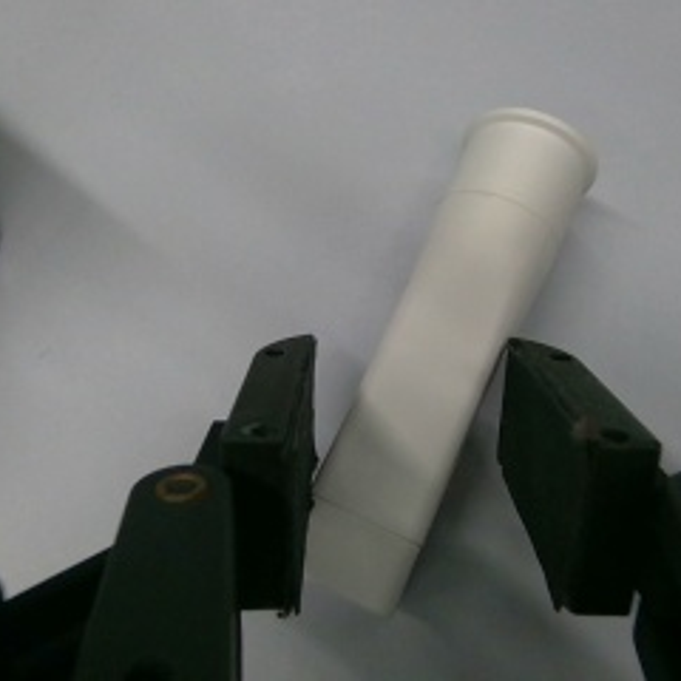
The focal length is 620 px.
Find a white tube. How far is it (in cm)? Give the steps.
Position in the image: (458, 327)
Edge pixels: (387, 329), (490, 377)
Size in the image = sqrt((490 - 387)^2 + (377 - 329)^2) = 114 px
Physical size: about 1.6 cm
Distance from the camera = focal length * physical size / size in the image = 620 * 1.6 / 114 = 8.7 cm
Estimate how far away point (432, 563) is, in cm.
11.1
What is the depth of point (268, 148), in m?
0.143
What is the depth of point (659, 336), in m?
0.121
